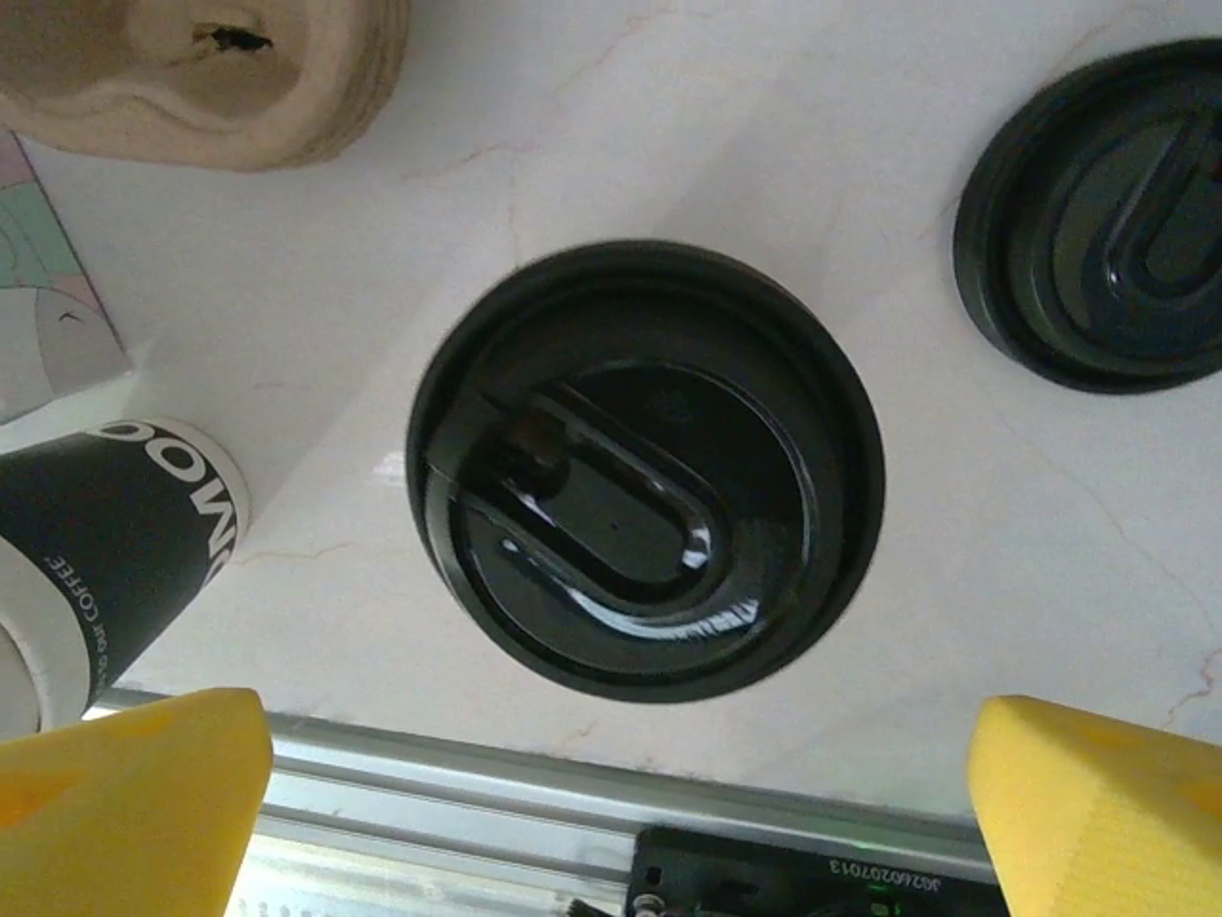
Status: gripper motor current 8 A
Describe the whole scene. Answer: A pale surface with faint reddish veins holds two black cup lids, one near the middle and one at the right edge. A black and white paper coffee cup lies at the left, below a brown molded pulp piece and a colorful printed item. Yellow gripper fingers, a metal rail and a dark electronic board appear along the bottom.
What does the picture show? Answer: Two black coffee cup lids sit on a pale marbled surface, with a paper cup on its side at the left and yellow gripper fingers at the bottom corners.
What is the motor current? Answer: The gripper motor current is 8 A.
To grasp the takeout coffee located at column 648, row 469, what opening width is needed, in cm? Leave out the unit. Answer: 8.1
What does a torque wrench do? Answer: It tightens a bolt or nut to a set torque.
